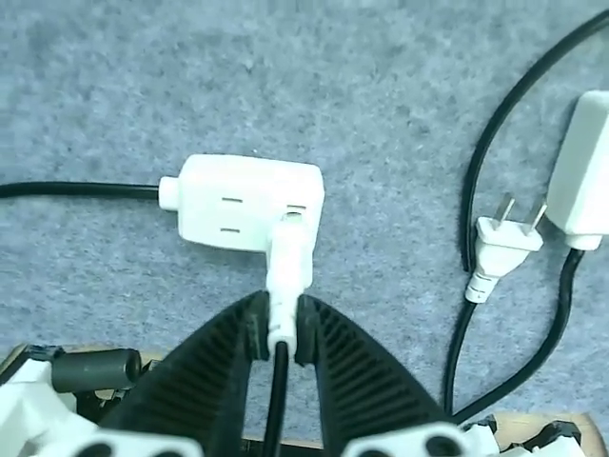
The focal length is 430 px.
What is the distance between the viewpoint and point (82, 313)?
18.9 centimetres

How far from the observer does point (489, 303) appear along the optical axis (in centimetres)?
19.7

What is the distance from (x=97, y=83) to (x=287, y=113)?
0.207 feet

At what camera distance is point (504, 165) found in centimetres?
16.3

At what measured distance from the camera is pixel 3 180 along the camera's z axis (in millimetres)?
157

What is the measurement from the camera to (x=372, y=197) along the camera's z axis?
168mm

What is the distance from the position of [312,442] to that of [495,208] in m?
0.161

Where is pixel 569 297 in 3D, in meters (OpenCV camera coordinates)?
(0.113, 0.031, 0.192)

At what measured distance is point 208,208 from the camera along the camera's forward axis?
15.0 centimetres

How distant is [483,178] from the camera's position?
16.6 cm

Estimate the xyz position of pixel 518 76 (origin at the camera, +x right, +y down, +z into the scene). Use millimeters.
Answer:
(69, -52, 148)

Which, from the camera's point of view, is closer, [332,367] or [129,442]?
[129,442]

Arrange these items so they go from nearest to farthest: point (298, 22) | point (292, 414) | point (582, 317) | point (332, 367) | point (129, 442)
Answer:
point (129, 442)
point (332, 367)
point (298, 22)
point (582, 317)
point (292, 414)

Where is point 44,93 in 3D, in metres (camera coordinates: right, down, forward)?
(-0.090, -0.045, 0.143)

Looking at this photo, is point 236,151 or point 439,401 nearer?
point 236,151

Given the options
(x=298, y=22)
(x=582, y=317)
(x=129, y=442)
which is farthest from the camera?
(x=582, y=317)

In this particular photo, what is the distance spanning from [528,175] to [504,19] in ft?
0.191

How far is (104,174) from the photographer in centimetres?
15.8

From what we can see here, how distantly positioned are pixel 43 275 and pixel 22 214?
0.028m

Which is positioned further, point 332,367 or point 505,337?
point 505,337

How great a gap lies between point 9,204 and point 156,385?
0.388ft

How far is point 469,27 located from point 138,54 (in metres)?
0.107

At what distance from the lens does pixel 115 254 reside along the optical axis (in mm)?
175
